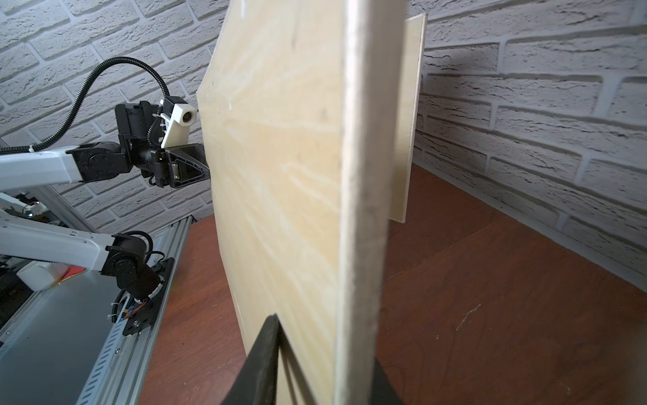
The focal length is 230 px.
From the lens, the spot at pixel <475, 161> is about 463 millimetres away.
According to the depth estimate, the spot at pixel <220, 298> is 508 millimetres from the camera.
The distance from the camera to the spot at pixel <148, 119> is 410 millimetres.
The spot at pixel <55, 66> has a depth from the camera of 574 millimetres.
